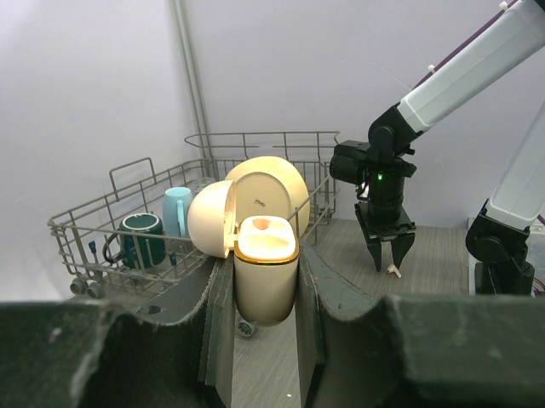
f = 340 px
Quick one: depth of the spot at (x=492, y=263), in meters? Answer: About 0.461 meters
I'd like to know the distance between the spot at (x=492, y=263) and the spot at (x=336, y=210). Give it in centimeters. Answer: About 45.5 centimeters
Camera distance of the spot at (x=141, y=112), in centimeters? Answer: About 82.6 centimeters
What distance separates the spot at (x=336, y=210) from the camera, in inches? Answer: About 35.0 inches
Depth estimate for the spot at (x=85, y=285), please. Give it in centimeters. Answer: About 63.8 centimeters
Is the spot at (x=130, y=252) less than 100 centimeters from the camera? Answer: Yes
